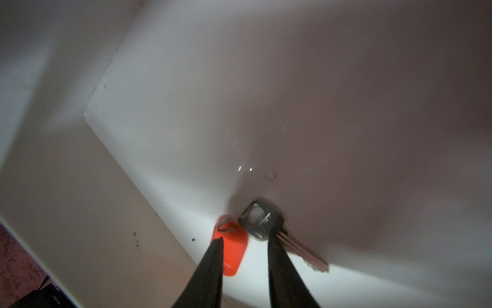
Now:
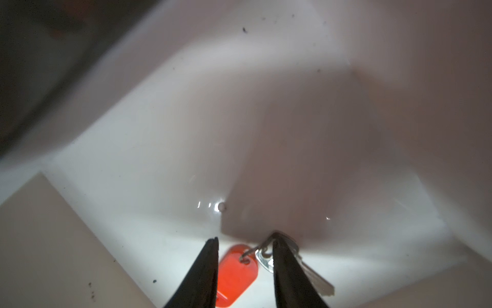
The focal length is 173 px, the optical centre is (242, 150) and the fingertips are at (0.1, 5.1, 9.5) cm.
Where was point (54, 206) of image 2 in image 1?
[98, 155]
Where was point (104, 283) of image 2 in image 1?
[147, 234]
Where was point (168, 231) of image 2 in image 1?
[205, 193]
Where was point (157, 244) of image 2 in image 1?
[195, 205]
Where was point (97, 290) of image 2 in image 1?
[141, 241]
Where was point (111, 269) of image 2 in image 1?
[153, 222]
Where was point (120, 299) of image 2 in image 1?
[162, 250]
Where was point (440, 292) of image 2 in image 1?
out of view
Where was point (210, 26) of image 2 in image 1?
out of view
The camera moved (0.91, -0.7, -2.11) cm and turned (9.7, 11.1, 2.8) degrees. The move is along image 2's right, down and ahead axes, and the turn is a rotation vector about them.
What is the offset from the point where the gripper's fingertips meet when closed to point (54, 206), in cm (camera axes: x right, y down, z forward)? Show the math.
In image 1: (98, 155)
Lens distortion: small
Without the rotation = (98, 155) rotated by (-9.7, -11.1, -2.8) degrees = (25, 199)
Shift in x = 25 - 54 = -29 px
Pixels from centre = 25 - 242 = -217 px
Depth = (focal length × move right - pixels from centre × move ahead) / shift = (173 × 0.91 - (-217) × (-2.11)) / (-29) = (157.43 - 457.87) / (-29) = -300.44 / (-29) = 10.4 cm
Right of the camera ≈ -11.4 cm
Down from the camera ≈ 3.1 cm
From the fingertips = (right, down, depth) - fingertips = (-11.4, 3.1, 10.4) - (0.1, 5.1, 9.5) = (-11.5, -2.0, 0.9) cm
If I closed now, would that point be between the fingertips? no
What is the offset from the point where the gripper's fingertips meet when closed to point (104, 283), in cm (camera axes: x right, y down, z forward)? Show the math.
In image 1: (147, 234)
Lens distortion: small
Without the rotation = (147, 234) rotated by (-9.7, -11.1, -2.8) degrees = (88, 298)
Shift in x = 88 - 104 = -16 px
Pixels from centre = 88 - 242 = -154 px
Depth = (focal length × move right - pixels from centre × move ahead) / shift = (173 × 0.91 - (-154) × (-2.11)) / (-16) = (157.43 - 324.94) / (-16) = -167.51 / (-16) = 10.5 cm
Right of the camera ≈ -8.4 cm
Down from the camera ≈ 7.5 cm
From the fingertips = (right, down, depth) - fingertips = (-8.4, 7.5, 10.5) - (0.1, 5.1, 9.5) = (-8.5, 2.4, 1.0) cm
If I closed now, would that point be between the fingertips? no
